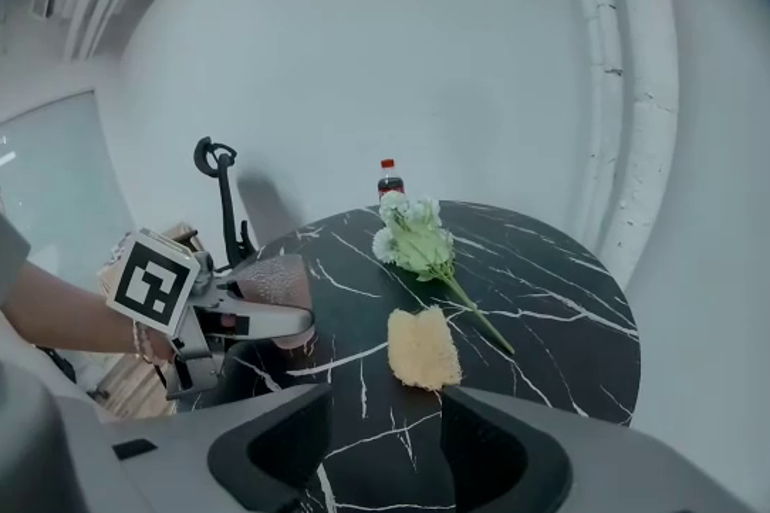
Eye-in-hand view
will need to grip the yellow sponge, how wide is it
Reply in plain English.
Around 0.064 meters, I'd say.
